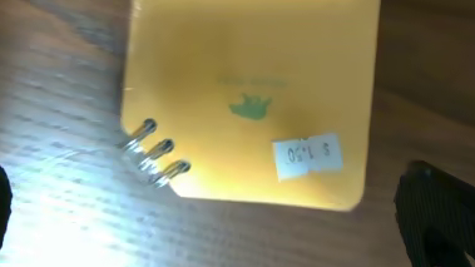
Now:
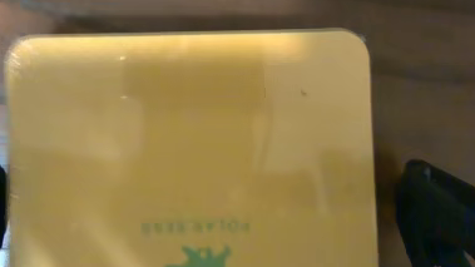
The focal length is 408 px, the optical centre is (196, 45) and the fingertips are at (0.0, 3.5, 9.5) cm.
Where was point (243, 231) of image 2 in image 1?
[282, 88]
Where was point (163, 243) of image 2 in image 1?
[229, 90]
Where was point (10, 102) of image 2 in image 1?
out of view
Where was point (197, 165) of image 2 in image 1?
[257, 41]
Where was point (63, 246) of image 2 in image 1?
[162, 84]
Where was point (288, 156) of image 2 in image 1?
[318, 43]
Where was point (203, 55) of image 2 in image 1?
out of view
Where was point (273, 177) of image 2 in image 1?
[307, 56]
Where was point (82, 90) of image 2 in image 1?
out of view
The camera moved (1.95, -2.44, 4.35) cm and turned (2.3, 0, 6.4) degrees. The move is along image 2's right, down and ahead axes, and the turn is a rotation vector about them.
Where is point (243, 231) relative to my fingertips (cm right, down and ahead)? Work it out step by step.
Match in image 1: (282, 88)
Lens distortion: small
With the camera's turn undone = (282, 88) rotated by (-2.3, 0, -6.4) degrees = (288, 95)
Parallax in y = 95 - 231 = -136 px
Pixels from centre = 95 - 45 = 50 px
Depth = (focal length × move down - pixels from centre × move ahead) / parallax = (408 × (-2.44) - 50 × 4.35) / (-136) = (-995.52 - 217.5) / (-136) = -1213.02 / (-136) = 8.9 cm
Right of the camera = (x - centre x) × depth / focal length = (243 - 196) × 8.9 / 408 = 1.0 cm
Down from the camera = (y - centre y) × depth / focal length = (231 - 45) × 8.9 / 408 = 4.1 cm
Offset = (right, down, depth) - fingertips = (1.0, 4.1, 8.9) - (0.0, 3.5, 9.5) = (1.0, 0.6, -0.6) cm
Is that point where the fingertips would close? yes
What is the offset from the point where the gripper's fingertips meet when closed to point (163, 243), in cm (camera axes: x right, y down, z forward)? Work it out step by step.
Match in image 1: (229, 90)
Lens distortion: small
With the camera's turn undone = (229, 90) rotated by (-2.3, 0, -6.4) degrees = (235, 103)
Parallax in y = 103 - 243 = -140 px
Pixels from centre = 103 - 45 = 58 px
Depth = (focal length × move down - pixels from centre × move ahead) / parallax = (408 × (-2.44) - 58 × 4.35) / (-140) = (-995.52 - 252.3) / (-140) = -1247.82 / (-140) = 8.9 cm
Right of the camera = (x - centre x) × depth / focal length = (163 - 196) × 8.9 / 408 = -0.7 cm
Down from the camera = (y - centre y) × depth / focal length = (243 - 45) × 8.9 / 408 = 4.3 cm
Offset = (right, down, depth) - fingertips = (-0.7, 4.3, 8.9) - (0.0, 3.5, 9.5) = (-0.7, 0.8, -0.6) cm
Is that point where the fingertips would close? yes
